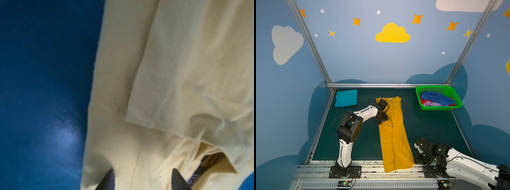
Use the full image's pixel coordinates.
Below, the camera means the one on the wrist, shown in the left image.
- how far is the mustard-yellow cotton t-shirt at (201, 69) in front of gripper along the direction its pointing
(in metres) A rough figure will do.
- 0.03 metres
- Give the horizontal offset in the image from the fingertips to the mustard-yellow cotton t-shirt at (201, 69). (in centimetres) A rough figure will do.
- right 5 centimetres
